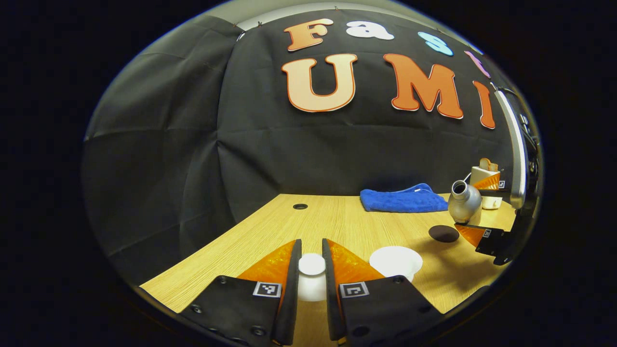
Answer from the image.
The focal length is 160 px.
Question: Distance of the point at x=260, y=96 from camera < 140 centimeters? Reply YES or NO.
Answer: YES

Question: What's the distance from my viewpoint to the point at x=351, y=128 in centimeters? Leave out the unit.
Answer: 56.9

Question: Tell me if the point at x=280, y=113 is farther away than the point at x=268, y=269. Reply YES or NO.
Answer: YES

